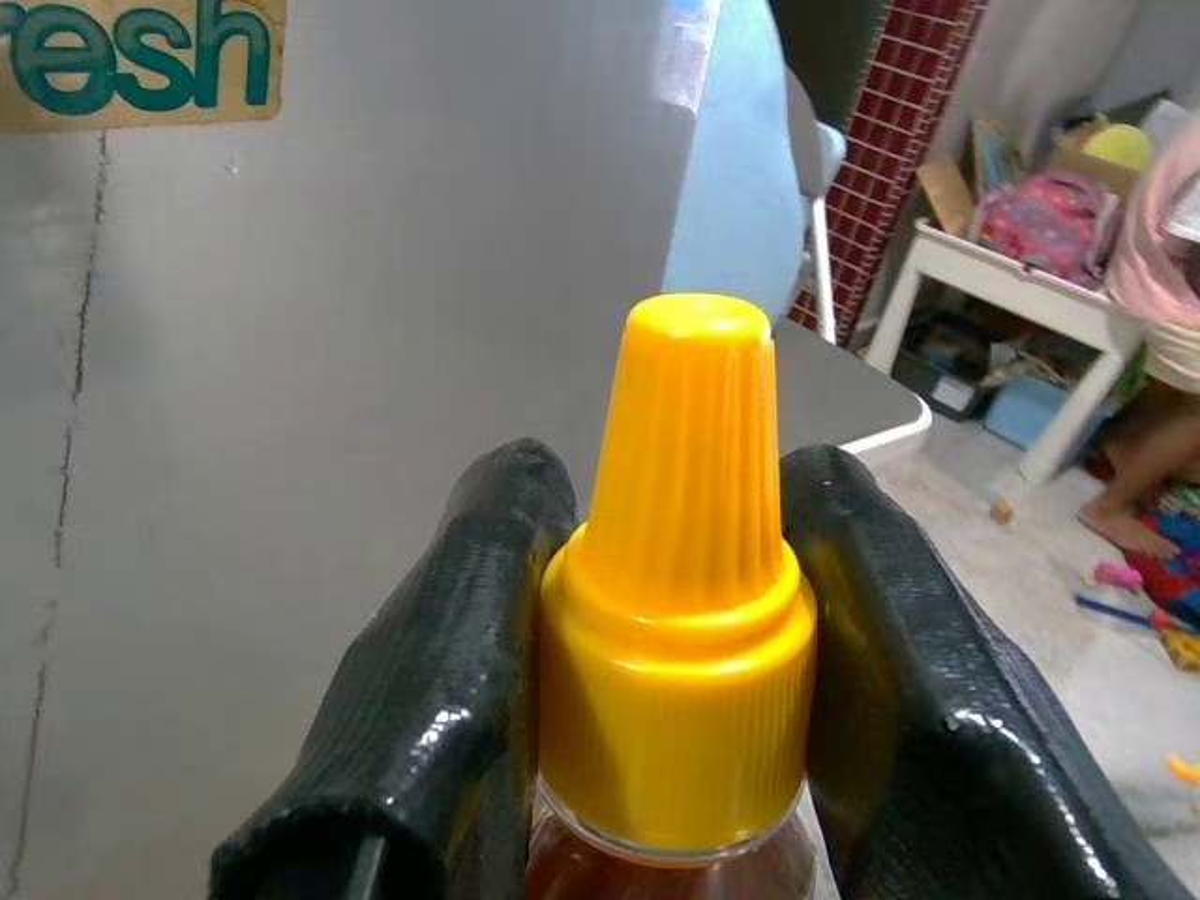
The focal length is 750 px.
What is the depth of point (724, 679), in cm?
6.5
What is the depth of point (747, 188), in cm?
86.4
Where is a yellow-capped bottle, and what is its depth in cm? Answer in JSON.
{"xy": [679, 584], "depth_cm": 6.6}
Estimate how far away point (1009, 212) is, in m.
1.408
